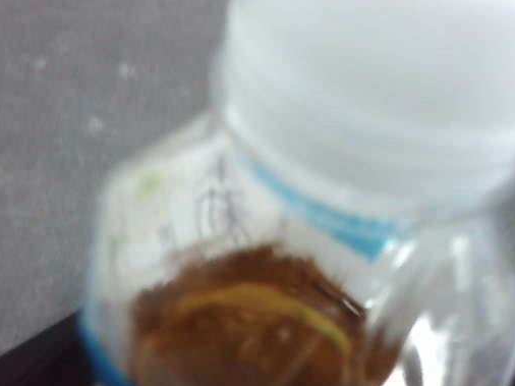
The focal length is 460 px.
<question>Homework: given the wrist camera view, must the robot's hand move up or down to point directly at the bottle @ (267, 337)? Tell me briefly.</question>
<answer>The answer is down.</answer>
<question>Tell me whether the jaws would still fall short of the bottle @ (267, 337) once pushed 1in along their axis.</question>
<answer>yep</answer>
